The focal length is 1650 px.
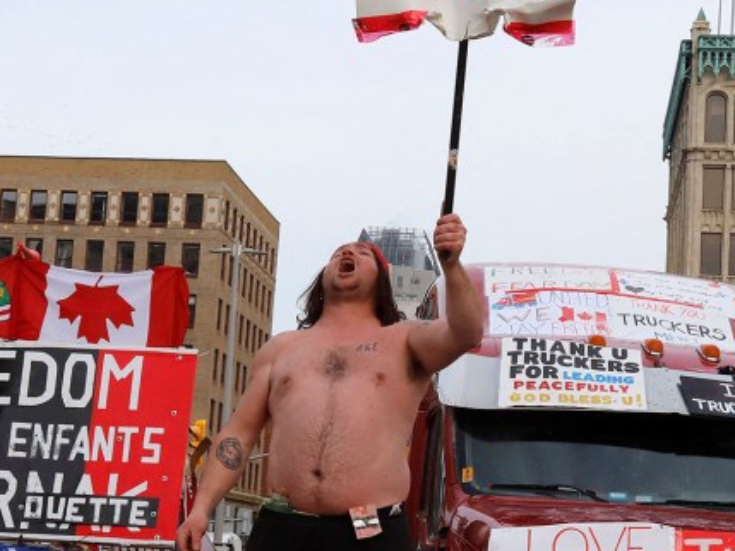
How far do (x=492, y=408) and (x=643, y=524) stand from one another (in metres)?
1.86

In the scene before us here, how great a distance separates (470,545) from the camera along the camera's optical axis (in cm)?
694

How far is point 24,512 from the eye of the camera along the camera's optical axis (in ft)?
27.8

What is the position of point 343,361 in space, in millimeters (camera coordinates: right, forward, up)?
(-78, 5361, -282)

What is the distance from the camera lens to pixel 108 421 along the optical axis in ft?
28.1

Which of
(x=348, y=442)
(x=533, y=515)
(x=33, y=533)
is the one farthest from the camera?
(x=33, y=533)

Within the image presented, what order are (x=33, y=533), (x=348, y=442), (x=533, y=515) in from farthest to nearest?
(x=33, y=533) → (x=533, y=515) → (x=348, y=442)

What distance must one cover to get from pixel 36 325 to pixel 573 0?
9.92 m

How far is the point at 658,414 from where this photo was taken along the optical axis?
301 inches

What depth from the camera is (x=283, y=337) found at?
555 centimetres

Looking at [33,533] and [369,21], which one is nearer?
[369,21]

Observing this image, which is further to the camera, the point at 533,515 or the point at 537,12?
the point at 533,515

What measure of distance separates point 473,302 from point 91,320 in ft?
32.9

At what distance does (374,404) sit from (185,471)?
137 inches

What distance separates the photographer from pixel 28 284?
49.8ft

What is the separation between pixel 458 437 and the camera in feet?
25.4

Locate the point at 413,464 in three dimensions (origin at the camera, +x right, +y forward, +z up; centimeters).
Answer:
(23, 810, -93)

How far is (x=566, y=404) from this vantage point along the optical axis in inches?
299

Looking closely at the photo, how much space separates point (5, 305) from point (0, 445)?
260 inches

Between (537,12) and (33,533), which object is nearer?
(537,12)

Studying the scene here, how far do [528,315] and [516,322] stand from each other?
11cm

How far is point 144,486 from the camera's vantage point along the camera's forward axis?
838cm

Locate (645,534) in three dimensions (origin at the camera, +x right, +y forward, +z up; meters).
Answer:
(0.96, 5.69, -0.90)
